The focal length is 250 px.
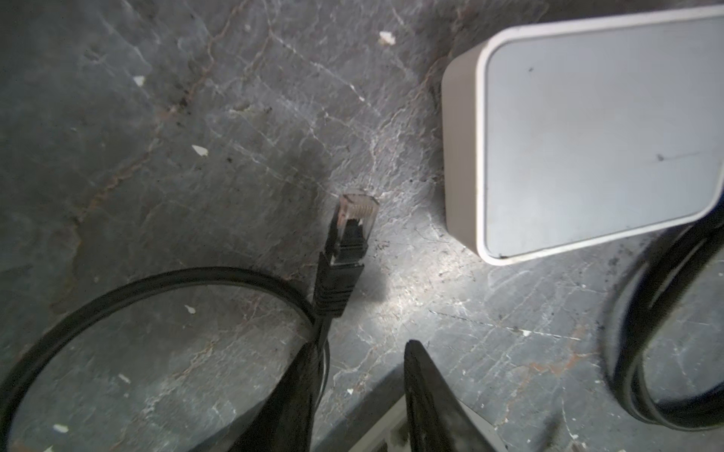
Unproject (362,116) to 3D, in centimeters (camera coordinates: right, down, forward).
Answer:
(0.1, -3.3, 9.1)

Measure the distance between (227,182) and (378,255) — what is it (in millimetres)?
63

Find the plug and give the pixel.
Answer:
(355, 219)

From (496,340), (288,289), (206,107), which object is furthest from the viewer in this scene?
(496,340)

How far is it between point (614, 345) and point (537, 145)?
0.141 meters

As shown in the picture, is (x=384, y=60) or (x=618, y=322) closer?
(x=384, y=60)

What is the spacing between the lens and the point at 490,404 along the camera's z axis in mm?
140

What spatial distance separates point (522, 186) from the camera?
0.272 ft

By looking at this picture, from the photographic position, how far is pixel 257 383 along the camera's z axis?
0.112m

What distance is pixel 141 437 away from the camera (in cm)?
11.0

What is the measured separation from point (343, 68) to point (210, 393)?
13.5 cm

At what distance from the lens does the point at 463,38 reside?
0.090m

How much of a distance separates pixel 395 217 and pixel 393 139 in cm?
2.9

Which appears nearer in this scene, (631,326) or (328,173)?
(328,173)

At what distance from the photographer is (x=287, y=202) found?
0.310ft

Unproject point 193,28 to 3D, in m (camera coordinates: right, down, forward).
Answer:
(-0.051, -0.053, 0.077)

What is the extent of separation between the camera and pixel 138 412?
0.107 meters

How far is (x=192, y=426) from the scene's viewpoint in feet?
0.369
